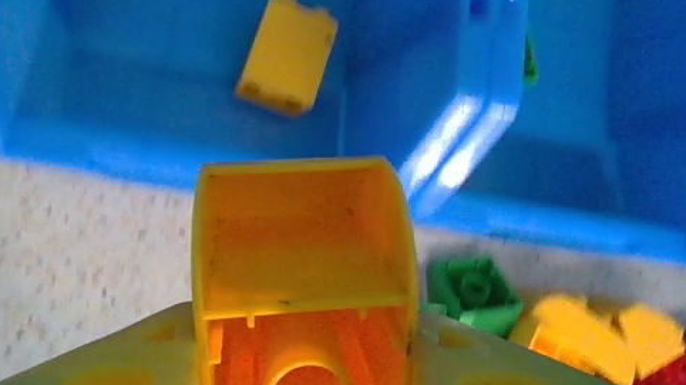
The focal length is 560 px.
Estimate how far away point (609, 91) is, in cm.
30.4
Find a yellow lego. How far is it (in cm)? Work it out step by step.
Position in the image: (295, 36)
Opposite edges: (270, 109), (307, 8)
Apparent size = √((307 − 270)² + (109 − 8)²) = 108 px
Actual size ≈ 4.7 cm
Depth = focal length × actual size / apparent size = 560 × 4.7 / 108 = 24.4 cm
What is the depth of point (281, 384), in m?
0.092
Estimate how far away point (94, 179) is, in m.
0.241
